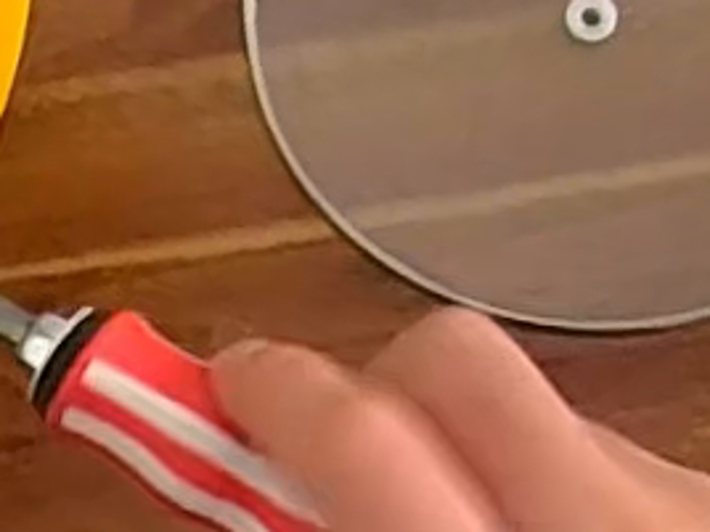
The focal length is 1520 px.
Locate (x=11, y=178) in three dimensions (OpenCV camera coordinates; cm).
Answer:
(-8.1, -2.1, 36.6)

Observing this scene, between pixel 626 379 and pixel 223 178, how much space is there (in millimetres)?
107

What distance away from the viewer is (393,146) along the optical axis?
35.5 cm

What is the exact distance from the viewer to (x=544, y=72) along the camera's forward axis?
361mm

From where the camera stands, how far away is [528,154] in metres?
0.353

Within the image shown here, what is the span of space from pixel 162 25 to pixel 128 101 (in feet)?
0.072

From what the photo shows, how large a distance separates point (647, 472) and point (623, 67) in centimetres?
14.0

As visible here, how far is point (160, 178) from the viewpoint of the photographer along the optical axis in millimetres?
366

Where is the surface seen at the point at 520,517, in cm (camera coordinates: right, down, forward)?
(2.5, 3.8, 23.2)

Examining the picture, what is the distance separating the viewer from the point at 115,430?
269mm

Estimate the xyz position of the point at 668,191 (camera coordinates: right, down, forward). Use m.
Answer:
(0.073, -0.017, 0.347)

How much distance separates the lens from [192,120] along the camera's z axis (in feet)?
1.213

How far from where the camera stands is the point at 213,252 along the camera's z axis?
1.171 ft

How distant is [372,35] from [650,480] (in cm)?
15.8

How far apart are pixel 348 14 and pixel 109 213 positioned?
7.4 cm

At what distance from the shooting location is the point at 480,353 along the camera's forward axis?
0.250 m

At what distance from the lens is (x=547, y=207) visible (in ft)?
1.146
